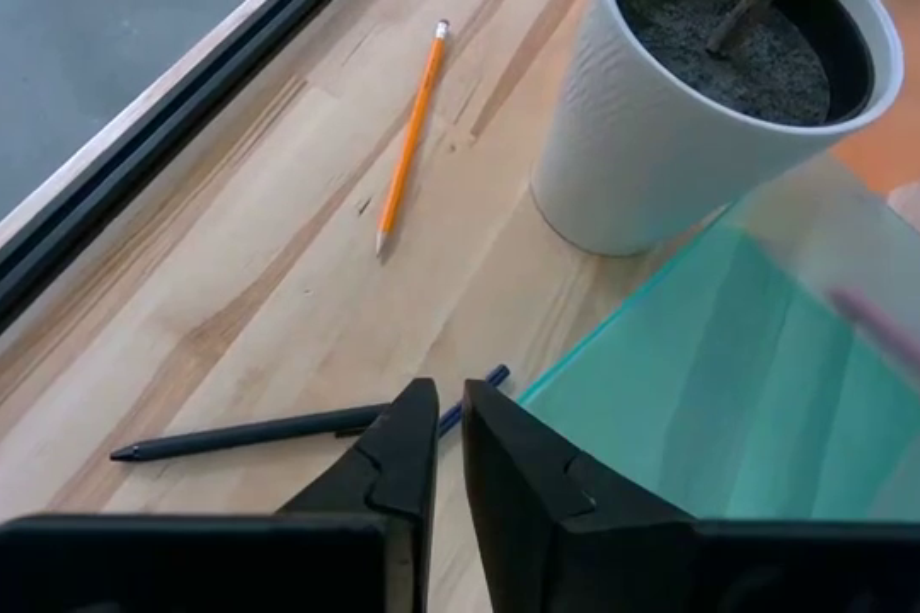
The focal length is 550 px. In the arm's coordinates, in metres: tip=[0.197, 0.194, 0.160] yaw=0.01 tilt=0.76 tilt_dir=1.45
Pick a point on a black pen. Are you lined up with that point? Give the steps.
Black pen: at (253, 433)
Going straight down, the gripper lands at: (385, 489)
Error right in the picture ≈ -0.064 m
Error up in the picture ≈ 0.024 m
Picture right, in the arm's axes = (cos(yaw), sin(yaw)) = (cos(0.01), sin(0.01)) = (1.000, 0.010)
Picture up, in the arm's axes = (-sin(yaw), cos(yaw)) = (-0.010, 1.000)
Move = error right * picture right + error up * picture up = -0.064 * (1.000, 0.010) + 0.024 * (-0.010, 1.000) = (-0.064, 0.023) m
New position = tip + move = (0.197, 0.194) + (-0.064, 0.023) = (0.133, 0.217) m
Length of the move = sqrt((-0.064)^2 + 0.023^2) = 0.068 m
Lined up (within 0.02 m)? 0.068 >= 0.02, so no
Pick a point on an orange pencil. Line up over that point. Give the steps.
Orange pencil: at (413, 137)
Going straight down, the gripper lands at: (385, 489)
Error right in the picture ≈ 0.013 m
Error up in the picture ≈ 0.205 m
Picture right, in the arm's axes = (cos(yaw), sin(yaw)) = (cos(0.01), sin(0.01)) = (1.000, 0.010)
Picture up, in the arm's axes = (-sin(yaw), cos(yaw)) = (-0.010, 1.000)
Move = error right * picture right + error up * picture up = 0.013 * (1.000, 0.010) + 0.205 * (-0.010, 1.000) = (0.011, 0.205) m
New position = tip + move = (0.197, 0.194) + (0.011, 0.205) = (0.208, 0.399) m
Length of the move = sqrt(0.011^2 + 0.205^2) = 0.205 m
Lined up to begin with (within 0.02 m)? 0.205 >= 0.02, so no
